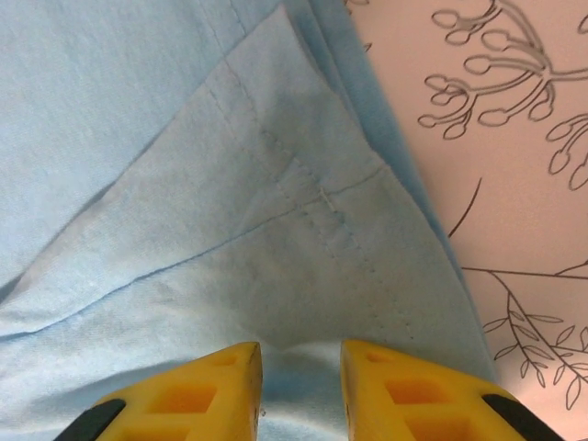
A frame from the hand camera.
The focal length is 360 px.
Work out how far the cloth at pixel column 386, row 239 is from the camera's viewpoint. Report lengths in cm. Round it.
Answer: The z-distance from the camera to the cloth at pixel column 386, row 239 is 9 cm.
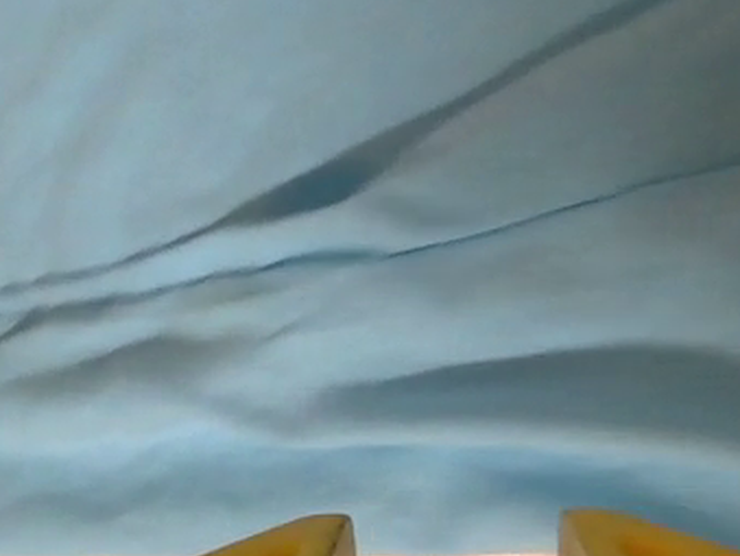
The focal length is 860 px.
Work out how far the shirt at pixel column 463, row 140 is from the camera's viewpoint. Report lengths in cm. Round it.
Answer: The z-distance from the camera to the shirt at pixel column 463, row 140 is 14 cm.
